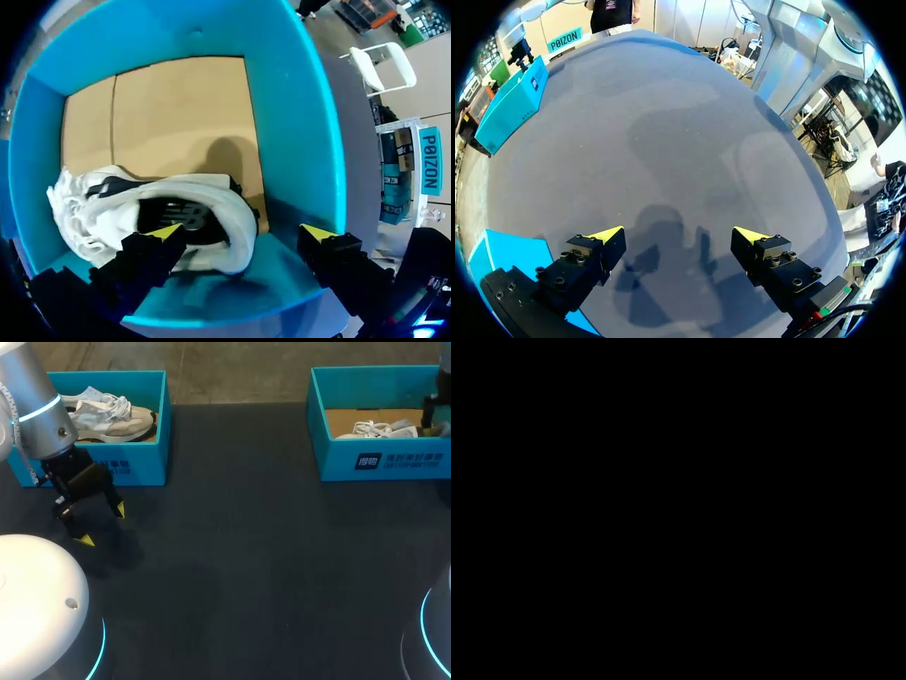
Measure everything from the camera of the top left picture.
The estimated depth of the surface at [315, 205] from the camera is 4.0 in.
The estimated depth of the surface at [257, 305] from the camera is 3.2 in.
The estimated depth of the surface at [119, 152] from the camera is 7.5 in.
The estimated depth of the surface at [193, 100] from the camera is 7.9 in.
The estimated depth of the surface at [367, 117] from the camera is 9.6 in.
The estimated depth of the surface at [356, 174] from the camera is 9.3 in.
